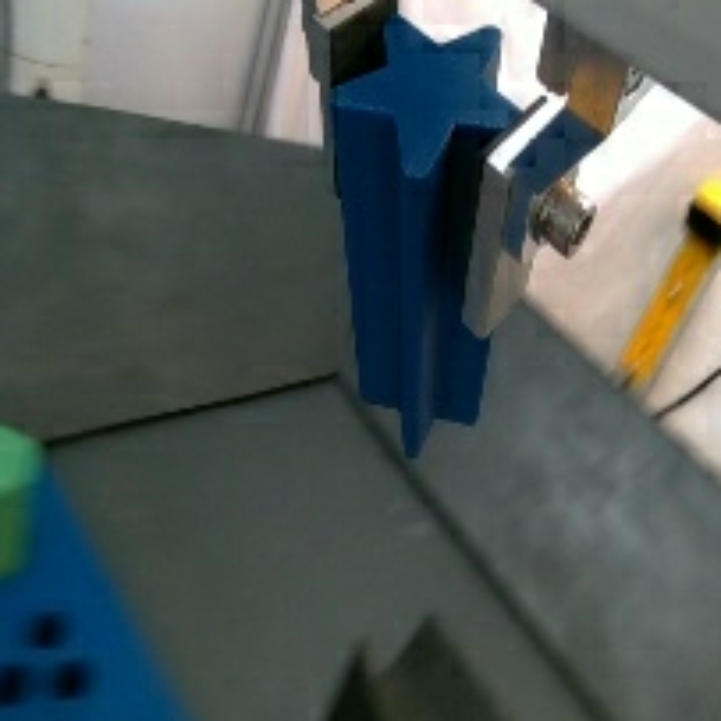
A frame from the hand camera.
In this photo, of the spot at pixel (65, 51) and the spot at pixel (193, 573), the one closer to the camera is the spot at pixel (193, 573).
The depth of the spot at pixel (23, 51) is 52.4 centimeters.
The spot at pixel (584, 374) lies at roughly 58.4 centimeters from the camera.
Judging by eye, the spot at pixel (669, 374) is 62.3 centimeters from the camera.
From the lens, the spot at pixel (658, 324) is about 59.2 centimeters away.
